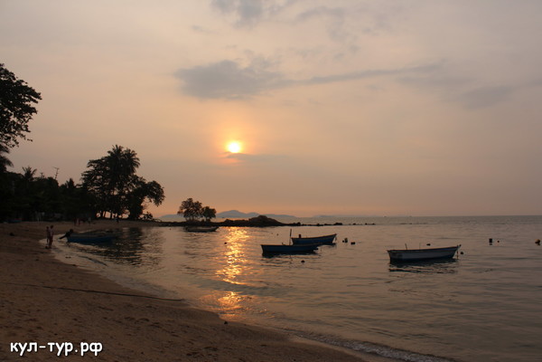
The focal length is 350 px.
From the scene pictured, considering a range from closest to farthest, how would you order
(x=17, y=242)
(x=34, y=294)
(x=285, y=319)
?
(x=34, y=294) < (x=285, y=319) < (x=17, y=242)

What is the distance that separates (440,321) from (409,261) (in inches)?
971

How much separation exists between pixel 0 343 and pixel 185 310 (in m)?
8.30

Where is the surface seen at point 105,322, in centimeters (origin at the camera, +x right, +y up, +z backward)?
(-538, -459, -1133)

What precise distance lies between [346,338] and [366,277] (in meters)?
17.1

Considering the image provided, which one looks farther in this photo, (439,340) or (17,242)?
(17,242)

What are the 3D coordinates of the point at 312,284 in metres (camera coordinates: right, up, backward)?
(3.05, -7.67, -25.84)

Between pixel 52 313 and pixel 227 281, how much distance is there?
1572 cm

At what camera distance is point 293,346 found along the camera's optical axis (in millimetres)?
11750

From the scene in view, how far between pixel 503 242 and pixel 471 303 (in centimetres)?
5644

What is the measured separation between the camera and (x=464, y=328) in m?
15.4

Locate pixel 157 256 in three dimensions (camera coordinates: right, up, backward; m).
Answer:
(-13.25, -8.81, -40.75)

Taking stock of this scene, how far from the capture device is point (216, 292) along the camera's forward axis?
21797 millimetres

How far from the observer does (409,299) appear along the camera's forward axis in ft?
69.6

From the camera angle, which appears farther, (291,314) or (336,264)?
(336,264)

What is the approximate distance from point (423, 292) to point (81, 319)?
20759mm

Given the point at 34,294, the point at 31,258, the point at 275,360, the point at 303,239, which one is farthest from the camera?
the point at 303,239

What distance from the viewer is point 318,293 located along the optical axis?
73.6ft

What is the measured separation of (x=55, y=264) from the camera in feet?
80.5

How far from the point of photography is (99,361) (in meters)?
7.73

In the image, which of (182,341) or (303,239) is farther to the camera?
(303,239)

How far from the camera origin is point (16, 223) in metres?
67.1

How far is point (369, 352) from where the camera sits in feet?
39.3
